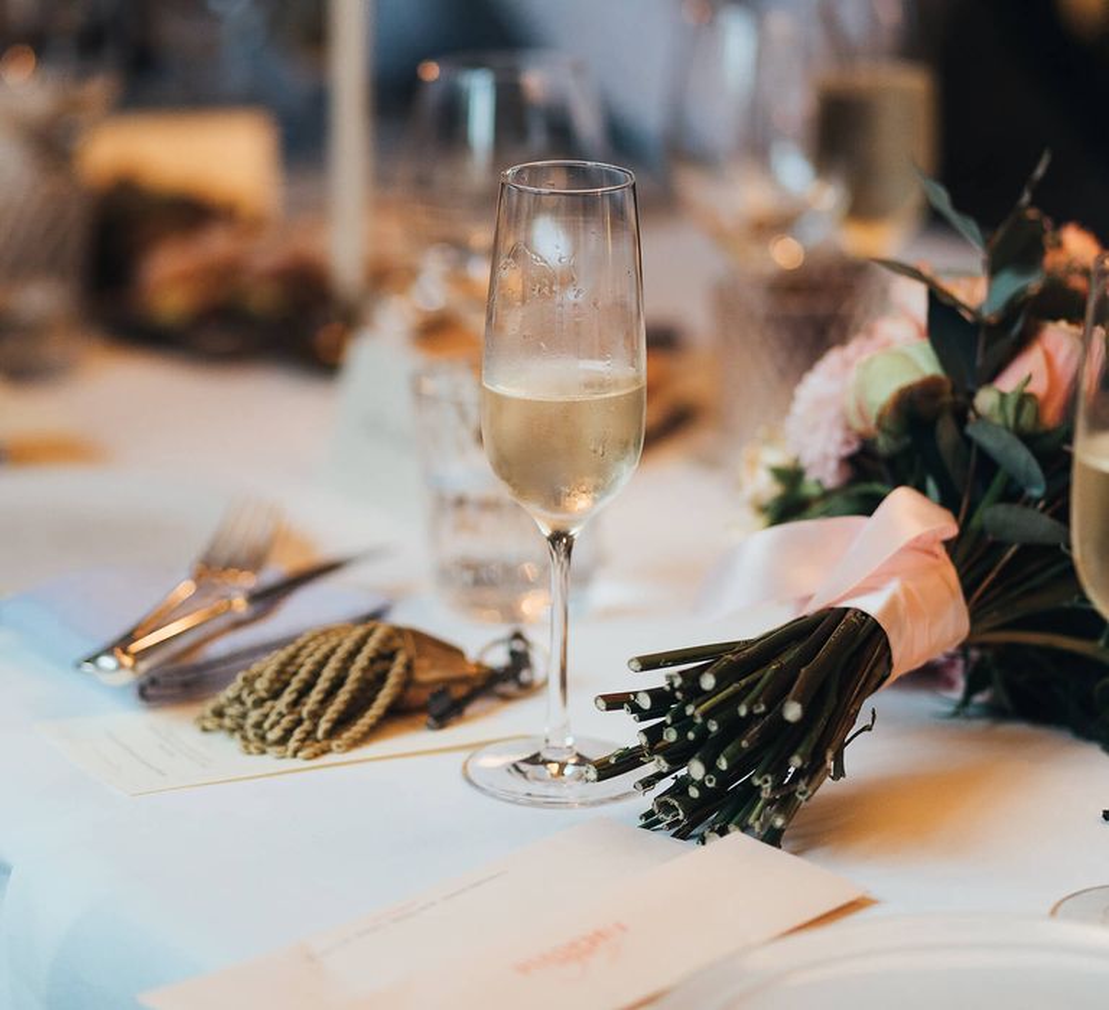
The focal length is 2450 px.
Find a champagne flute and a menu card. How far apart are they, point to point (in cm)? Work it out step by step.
Champagne flute: pixel (1092, 508), depth ≈ 78.0 cm
Menu card: pixel (218, 753), depth ≈ 87.6 cm
Gap in the image plane ≈ 30.4 cm
Depth gap = 87.6 - 78.0 = 9.6 cm
Total distance = sqrt(gap in the image plane^2 + depth gap^2) = sqrt(30.4^2 + 9.6^2) = 31.9 cm
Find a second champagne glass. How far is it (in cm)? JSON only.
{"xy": [560, 413], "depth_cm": 81.9}
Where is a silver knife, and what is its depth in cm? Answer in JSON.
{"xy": [205, 615], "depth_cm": 97.4}
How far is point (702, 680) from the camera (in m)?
0.807
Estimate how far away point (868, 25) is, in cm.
140.7
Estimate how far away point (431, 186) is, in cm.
121.0
